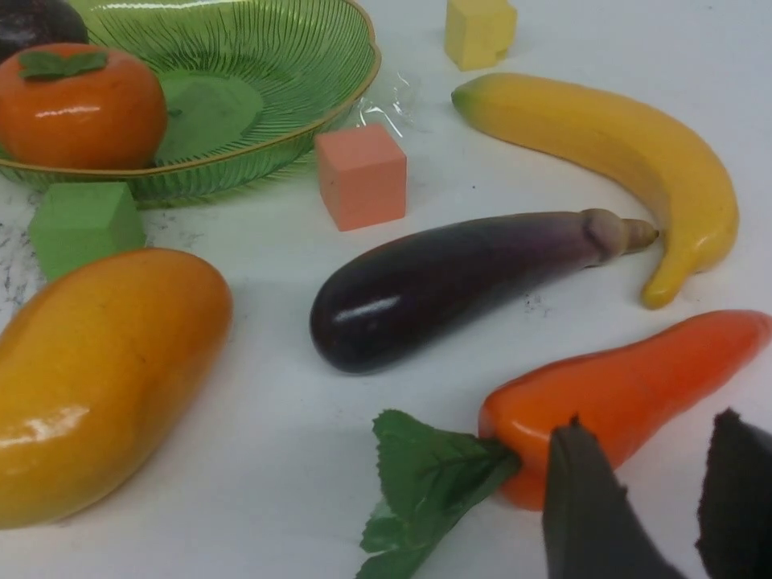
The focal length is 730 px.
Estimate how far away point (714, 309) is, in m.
0.311
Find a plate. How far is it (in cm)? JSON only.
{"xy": [264, 65], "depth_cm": 47.7}
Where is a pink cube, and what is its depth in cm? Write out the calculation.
Pixel: (361, 158)
Endpoints: (354, 128), (373, 224)
Span in the image = sqrt((373 - 354)^2 + (224 - 128)^2) = 98 px
Actual span ≈ 4.7 cm
Distance from the camera = focal length * actual span / span in the image = 730 * 4.7 / 98 = 35.0 cm
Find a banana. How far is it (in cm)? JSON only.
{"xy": [572, 121], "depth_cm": 37.2}
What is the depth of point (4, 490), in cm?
20.9
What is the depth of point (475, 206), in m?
0.369
